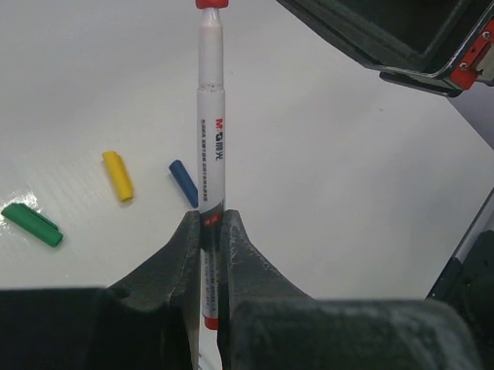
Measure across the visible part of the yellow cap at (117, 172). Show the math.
Physical size: about 4.2 cm
Edge pixels: (109, 151), (128, 199)
Size in pixels = sqrt((128 - 109)^2 + (199 - 151)^2) = 52 px
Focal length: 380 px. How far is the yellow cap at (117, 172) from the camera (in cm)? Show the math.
Depth = focal length * physical size / size in pixels = 380 * 4.2 / 52 = 30.7 cm
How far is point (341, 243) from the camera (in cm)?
35.9
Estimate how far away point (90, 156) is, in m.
0.30
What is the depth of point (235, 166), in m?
0.35
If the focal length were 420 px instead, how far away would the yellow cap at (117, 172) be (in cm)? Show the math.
Depth = focal length * physical size / size in pixels = 420 * 4.2 / 52 = 33.9 cm
